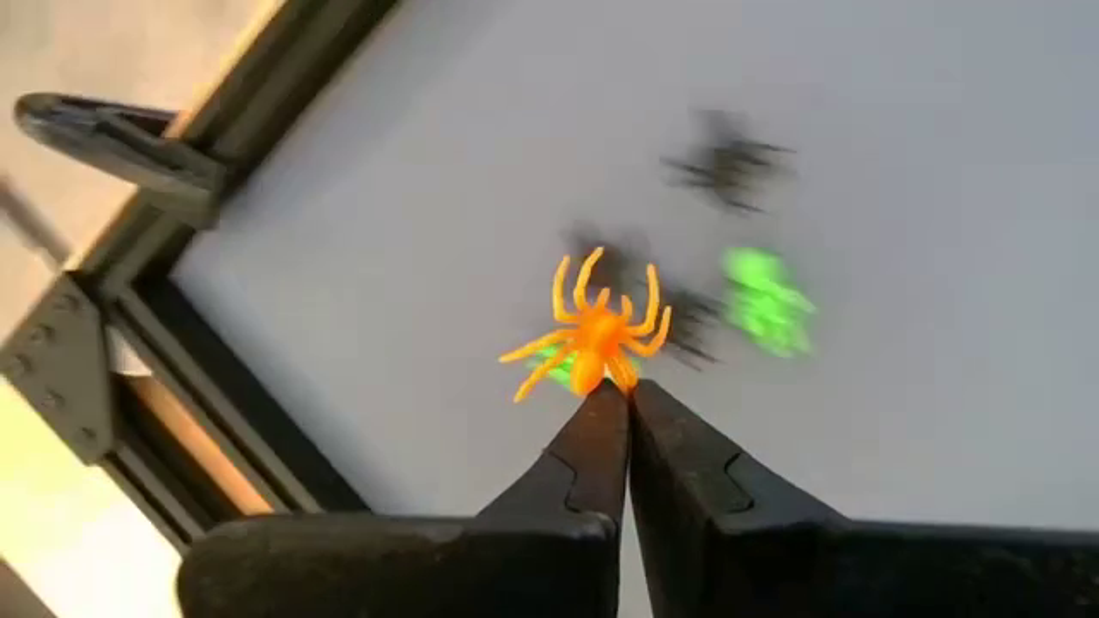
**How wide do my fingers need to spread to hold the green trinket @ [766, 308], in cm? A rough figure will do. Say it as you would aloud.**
Three centimetres.

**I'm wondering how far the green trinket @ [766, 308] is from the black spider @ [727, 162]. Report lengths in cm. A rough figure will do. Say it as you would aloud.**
Five centimetres.

